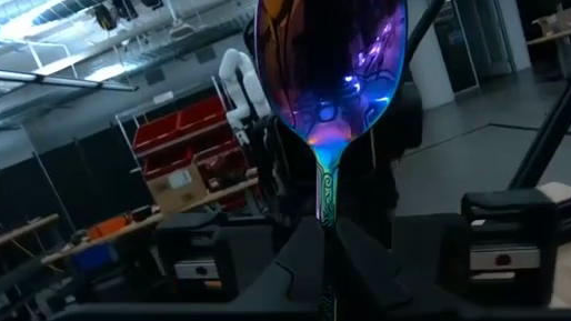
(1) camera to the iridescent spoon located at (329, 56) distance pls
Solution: 0.10 m
